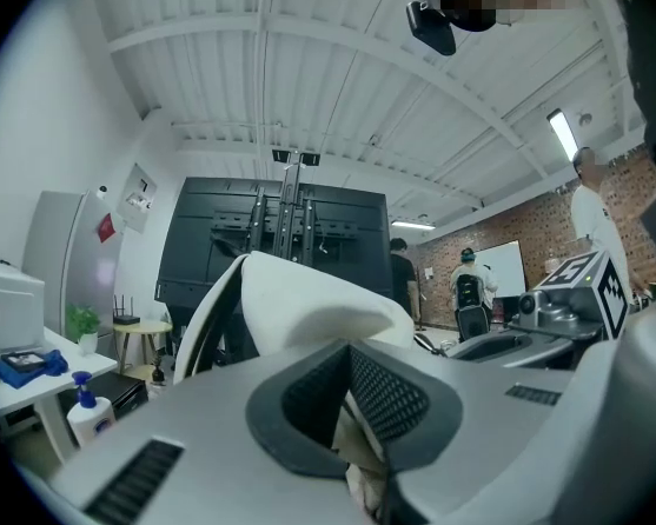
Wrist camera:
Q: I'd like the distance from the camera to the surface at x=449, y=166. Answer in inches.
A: 89 inches
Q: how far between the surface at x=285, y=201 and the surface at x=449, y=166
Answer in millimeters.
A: 2915 millimeters
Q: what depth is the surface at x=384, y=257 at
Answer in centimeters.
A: 92 centimeters
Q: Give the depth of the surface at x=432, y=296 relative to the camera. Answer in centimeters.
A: 453 centimeters
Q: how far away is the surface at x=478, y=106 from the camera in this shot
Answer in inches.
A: 41 inches
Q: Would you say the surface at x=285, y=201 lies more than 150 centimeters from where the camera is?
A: no
